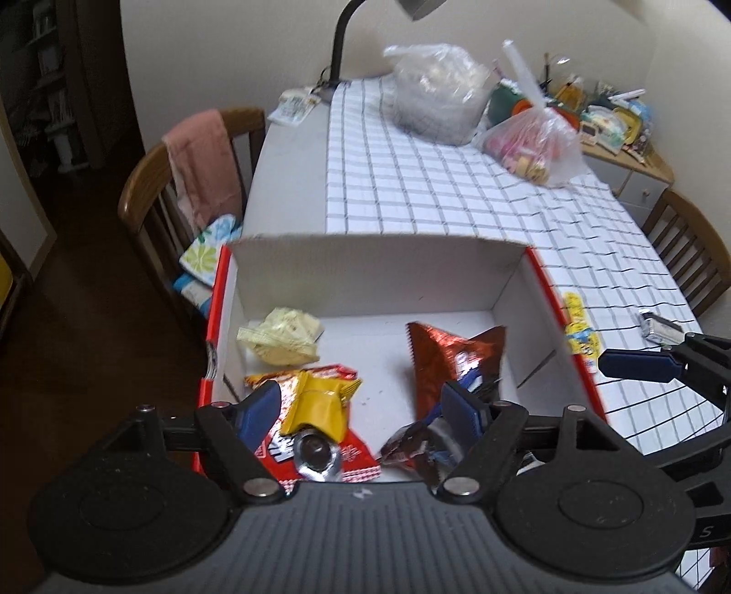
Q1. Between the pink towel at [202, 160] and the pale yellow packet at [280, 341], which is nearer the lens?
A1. pale yellow packet

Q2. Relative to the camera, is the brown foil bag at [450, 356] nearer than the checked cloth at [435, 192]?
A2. yes

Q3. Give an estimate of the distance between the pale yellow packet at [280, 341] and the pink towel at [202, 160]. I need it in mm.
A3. 539

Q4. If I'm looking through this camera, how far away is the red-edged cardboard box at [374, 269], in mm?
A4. 308

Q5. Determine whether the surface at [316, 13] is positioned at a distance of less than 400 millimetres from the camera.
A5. no

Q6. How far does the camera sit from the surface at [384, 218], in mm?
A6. 463

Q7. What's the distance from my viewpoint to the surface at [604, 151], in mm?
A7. 772

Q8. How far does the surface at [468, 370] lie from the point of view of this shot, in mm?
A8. 265

